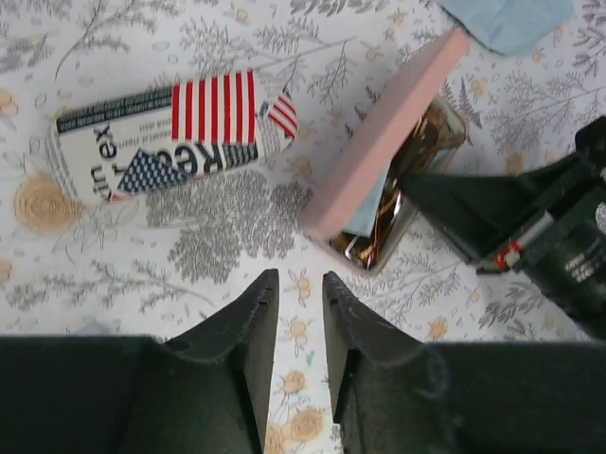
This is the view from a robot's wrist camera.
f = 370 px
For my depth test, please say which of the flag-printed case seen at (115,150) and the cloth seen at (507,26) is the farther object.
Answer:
The cloth
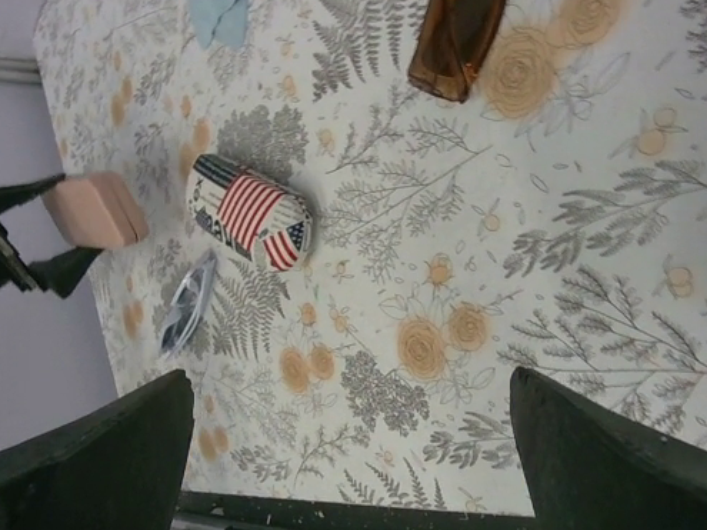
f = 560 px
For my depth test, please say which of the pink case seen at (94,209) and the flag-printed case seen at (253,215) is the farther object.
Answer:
The pink case
